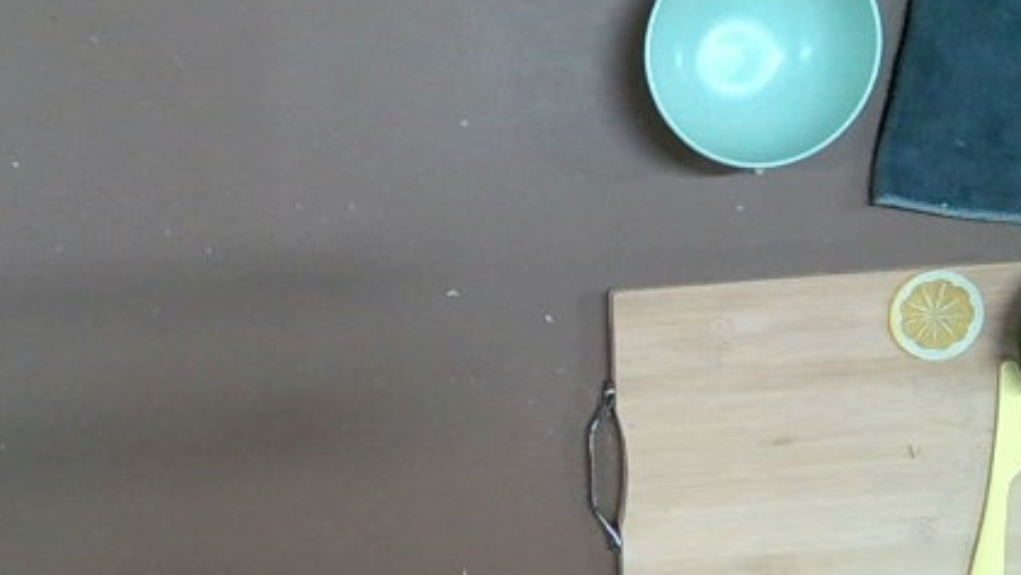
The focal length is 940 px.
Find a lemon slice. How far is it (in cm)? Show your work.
Position in the image: (937, 309)
Edge pixels: (891, 315), (983, 315)
Size in pixels = 983 − 891 = 92 px
Actual size ≈ 5.8 cm
Depth = focal length × actual size ÷ size in pixels = 940 × 5.8 ÷ 92 = 59.3 cm
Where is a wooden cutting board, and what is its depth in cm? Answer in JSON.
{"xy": [803, 462], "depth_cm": 61.0}
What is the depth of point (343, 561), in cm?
64.2
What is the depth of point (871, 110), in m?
0.583
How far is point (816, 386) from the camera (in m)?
0.600
